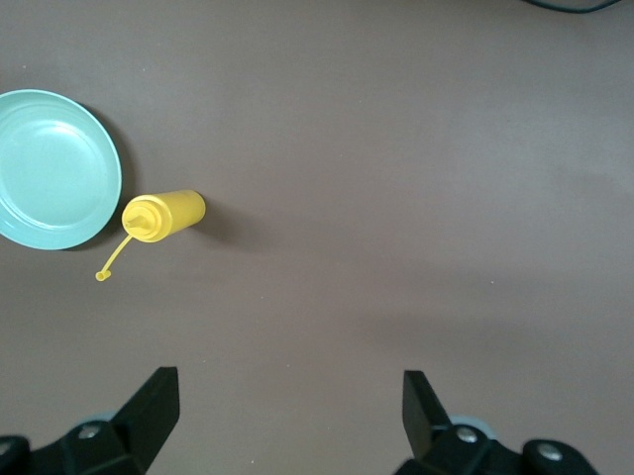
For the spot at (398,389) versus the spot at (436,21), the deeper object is the spot at (398,389).
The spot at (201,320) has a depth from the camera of 54.1cm.
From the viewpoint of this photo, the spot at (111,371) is 55.5cm away.
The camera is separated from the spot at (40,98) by 46.9cm.
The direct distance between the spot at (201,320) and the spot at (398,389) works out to 30.4cm.
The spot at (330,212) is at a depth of 51.4cm.
